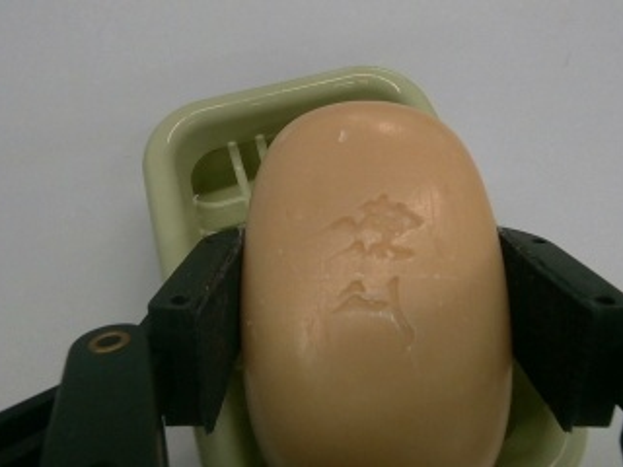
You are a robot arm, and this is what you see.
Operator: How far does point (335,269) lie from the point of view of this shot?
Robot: 7.6 cm.
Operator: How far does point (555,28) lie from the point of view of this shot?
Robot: 18.3 cm.
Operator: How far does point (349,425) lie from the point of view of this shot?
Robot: 7.0 cm.
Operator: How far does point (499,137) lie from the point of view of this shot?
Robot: 15.9 cm.
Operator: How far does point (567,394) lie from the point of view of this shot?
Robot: 6.9 cm.
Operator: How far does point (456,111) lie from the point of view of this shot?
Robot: 16.4 cm.
